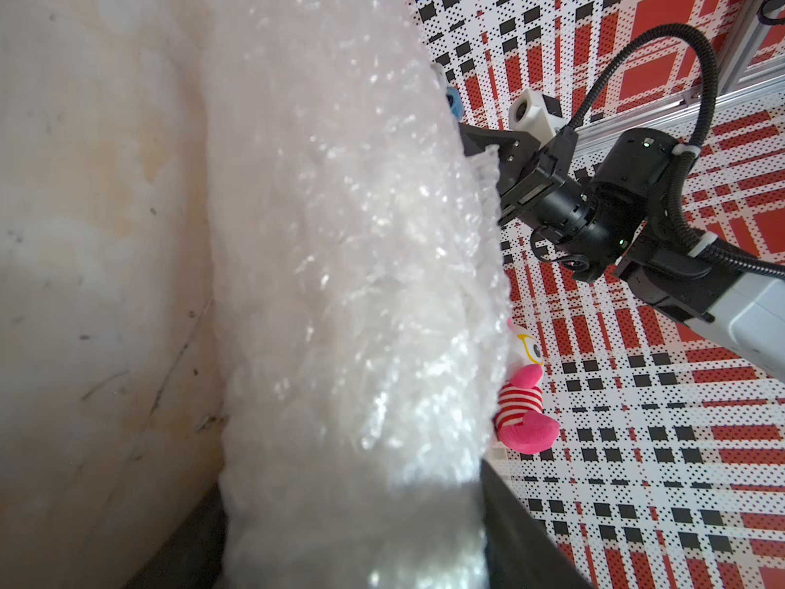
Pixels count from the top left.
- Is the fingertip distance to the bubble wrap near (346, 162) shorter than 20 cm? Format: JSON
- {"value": true}
